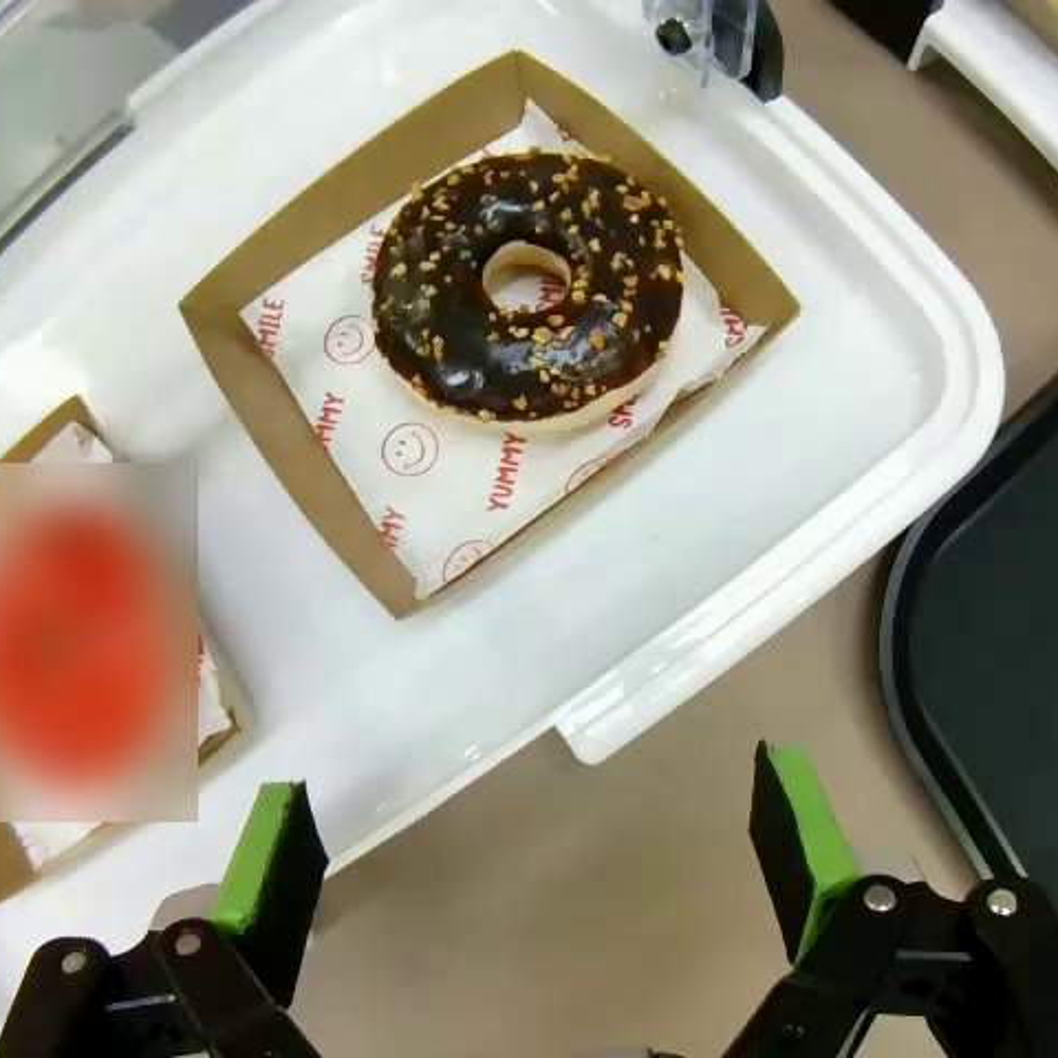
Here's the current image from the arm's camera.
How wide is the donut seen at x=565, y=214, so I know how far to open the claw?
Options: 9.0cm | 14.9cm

9.0cm

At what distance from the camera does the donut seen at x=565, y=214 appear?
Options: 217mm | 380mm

217mm

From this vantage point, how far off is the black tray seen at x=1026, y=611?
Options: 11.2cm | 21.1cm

21.1cm

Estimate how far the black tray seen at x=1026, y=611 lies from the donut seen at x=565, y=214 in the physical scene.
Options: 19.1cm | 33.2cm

19.1cm

